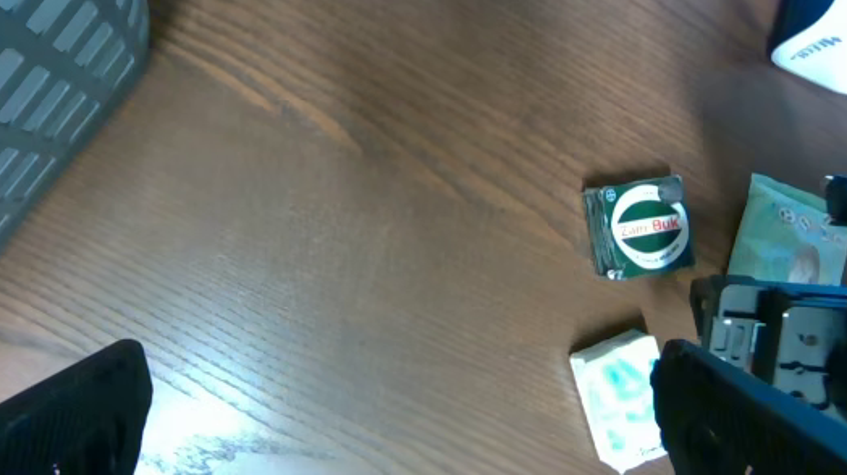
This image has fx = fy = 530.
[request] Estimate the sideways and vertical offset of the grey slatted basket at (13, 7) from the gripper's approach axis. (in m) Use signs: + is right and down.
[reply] [-0.128, -0.049]
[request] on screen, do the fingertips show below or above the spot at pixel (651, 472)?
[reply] above
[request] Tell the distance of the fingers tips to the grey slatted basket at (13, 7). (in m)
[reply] 0.177
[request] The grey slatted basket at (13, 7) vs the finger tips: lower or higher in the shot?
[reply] higher
